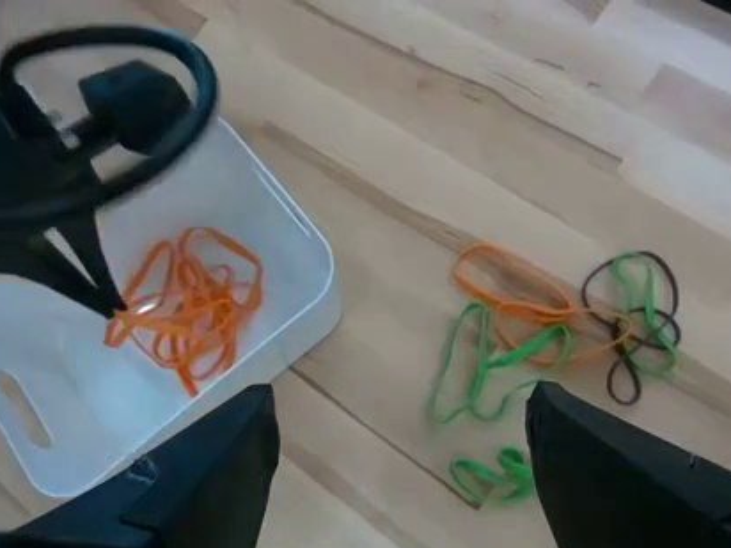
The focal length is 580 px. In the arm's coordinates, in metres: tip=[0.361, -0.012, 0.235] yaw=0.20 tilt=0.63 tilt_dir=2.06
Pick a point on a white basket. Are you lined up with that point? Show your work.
White basket: pixel (114, 407)
Where the gripper would land if it went straight down: (462, 446)
Offset right in the image ~ -0.222 m
Offset up in the image ~ 0.026 m
Image right, in the arm's axes = (cos(yaw), sin(yaw)) = (cos(0.20), sin(0.20)) = (0.980, 0.199)
Image up, in the arm's axes = (-sin(yaw), cos(yaw)) = (-0.199, 0.980)
Move = offset right * image right + offset up * image up = -0.222 * (0.980, 0.199) + 0.026 * (-0.199, 0.980) = (-0.223, -0.019) m
New position = tip + move = (0.361, -0.012) + (-0.223, -0.019) = (0.138, -0.031) m
Length of the move = sqrt((-0.223)**2 + (-0.019)**2) = 0.224 m
Lined up (within 0.02 m)? 0.224 >= 0.02, so no
